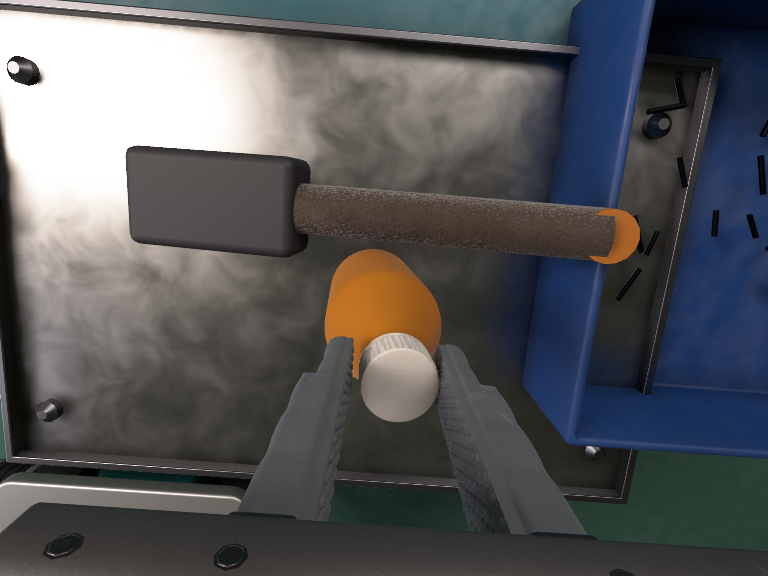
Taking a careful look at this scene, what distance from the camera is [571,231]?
357 millimetres

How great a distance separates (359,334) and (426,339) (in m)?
0.04

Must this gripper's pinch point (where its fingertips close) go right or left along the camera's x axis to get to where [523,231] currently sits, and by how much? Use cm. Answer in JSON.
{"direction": "right", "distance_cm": 11.1}

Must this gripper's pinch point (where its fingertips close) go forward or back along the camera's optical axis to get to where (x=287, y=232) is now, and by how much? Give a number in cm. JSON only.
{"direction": "forward", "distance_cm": 18.0}

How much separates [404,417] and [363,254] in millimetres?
174

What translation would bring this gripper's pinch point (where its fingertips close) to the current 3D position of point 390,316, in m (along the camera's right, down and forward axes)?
(-0.001, -0.022, 0.015)

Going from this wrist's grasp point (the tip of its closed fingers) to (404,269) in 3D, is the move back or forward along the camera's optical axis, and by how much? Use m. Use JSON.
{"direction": "forward", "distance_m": 0.075}

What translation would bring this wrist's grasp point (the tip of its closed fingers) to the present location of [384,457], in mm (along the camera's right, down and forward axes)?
(-4, 187, 366)

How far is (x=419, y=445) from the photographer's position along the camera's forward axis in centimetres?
56.8

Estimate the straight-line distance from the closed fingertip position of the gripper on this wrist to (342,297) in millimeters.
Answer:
61

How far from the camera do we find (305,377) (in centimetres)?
15.3

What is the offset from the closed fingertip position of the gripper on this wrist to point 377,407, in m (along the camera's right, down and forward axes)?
(-0.007, 0.014, -0.022)

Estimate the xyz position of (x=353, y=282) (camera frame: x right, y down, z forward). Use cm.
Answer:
(-1.8, -0.3, 25.3)

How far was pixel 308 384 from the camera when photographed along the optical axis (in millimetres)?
147

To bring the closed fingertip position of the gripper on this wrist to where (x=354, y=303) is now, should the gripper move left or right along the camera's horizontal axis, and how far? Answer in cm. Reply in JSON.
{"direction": "left", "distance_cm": 2.1}

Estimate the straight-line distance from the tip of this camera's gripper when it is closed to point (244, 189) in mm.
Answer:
248

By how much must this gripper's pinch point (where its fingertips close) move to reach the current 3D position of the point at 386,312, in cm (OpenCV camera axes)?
(-0.3, -2.4, 1.8)

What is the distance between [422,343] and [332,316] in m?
0.06

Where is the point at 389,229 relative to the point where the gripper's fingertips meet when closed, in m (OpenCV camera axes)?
(0.000, -0.087, 0.171)

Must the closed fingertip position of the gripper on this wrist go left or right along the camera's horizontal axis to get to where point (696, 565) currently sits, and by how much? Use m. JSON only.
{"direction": "right", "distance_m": 0.045}
